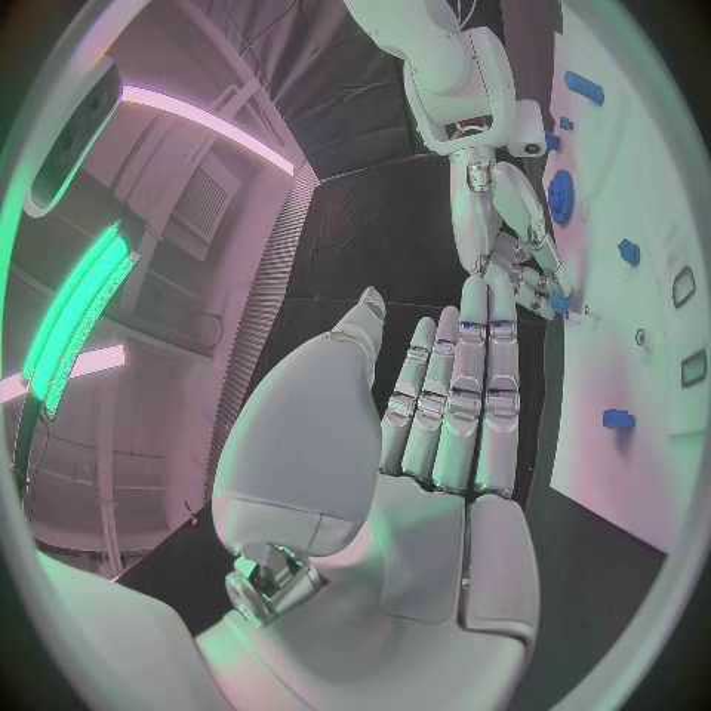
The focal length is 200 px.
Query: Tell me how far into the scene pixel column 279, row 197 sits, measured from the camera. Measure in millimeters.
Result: approximately 1614 mm
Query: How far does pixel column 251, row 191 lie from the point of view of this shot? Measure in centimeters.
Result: approximately 190.9 cm
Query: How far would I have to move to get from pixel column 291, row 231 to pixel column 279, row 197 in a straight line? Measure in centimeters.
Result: approximately 60.6 cm
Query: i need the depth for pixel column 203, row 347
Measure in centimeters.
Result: approximately 161.1 cm
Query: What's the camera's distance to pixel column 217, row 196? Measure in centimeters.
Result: approximately 164.9 cm
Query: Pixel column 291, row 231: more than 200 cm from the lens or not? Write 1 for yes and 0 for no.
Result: 0
